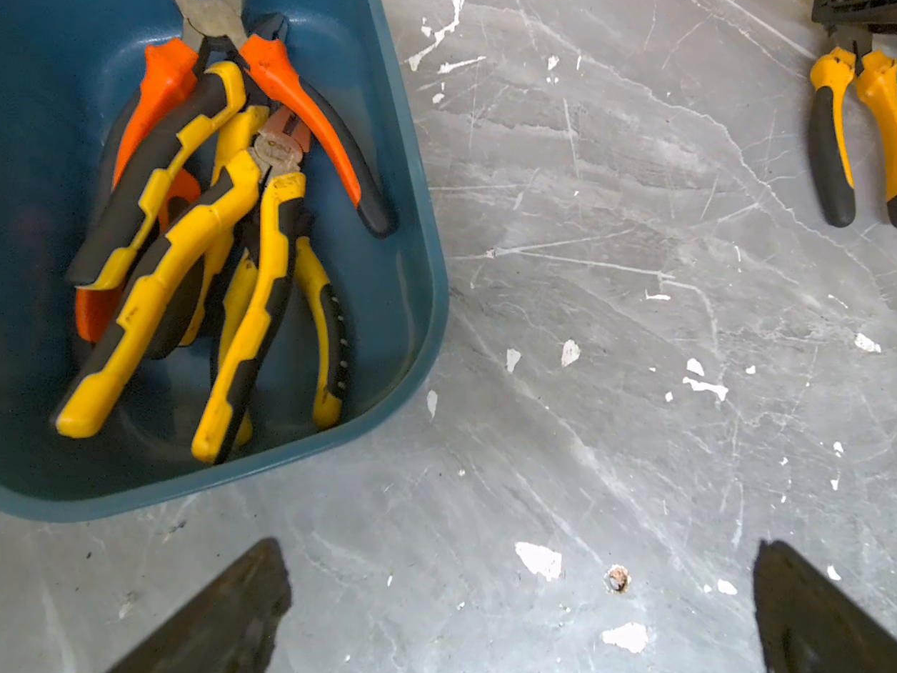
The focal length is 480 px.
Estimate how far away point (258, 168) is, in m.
0.215
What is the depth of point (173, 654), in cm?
6.3
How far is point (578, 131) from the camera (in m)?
0.281
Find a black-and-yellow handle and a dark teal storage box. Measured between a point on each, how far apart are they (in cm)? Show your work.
Black-and-yellow handle: pixel (103, 263), depth ≈ 17.3 cm
Dark teal storage box: pixel (60, 1), depth ≈ 23.3 cm
Difference in the image plane ≈ 14.3 cm
Depth difference = 23.3 - 17.3 = 6.0 cm
Straight-line distance = √(difference in the image plane² + depth difference²) = √(14.3² + 6.0²) = 15.5 cm
